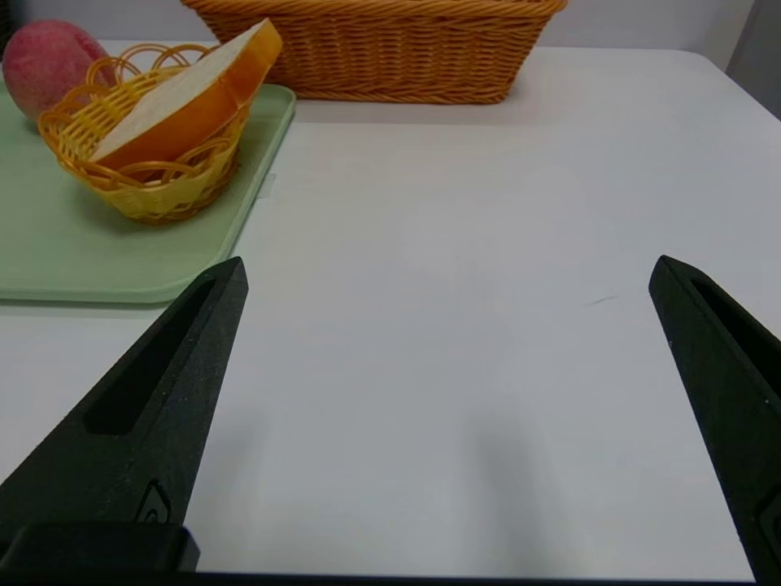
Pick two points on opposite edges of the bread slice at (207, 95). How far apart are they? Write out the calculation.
Actual size ≈ 12.3 cm
Endpoints: (101, 165), (280, 49)
Apparent size = √((280 − 101)² + (165 − 49)²) = 213 px
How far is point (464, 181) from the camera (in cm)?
34.9
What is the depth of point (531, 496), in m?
0.187
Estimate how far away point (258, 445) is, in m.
0.201
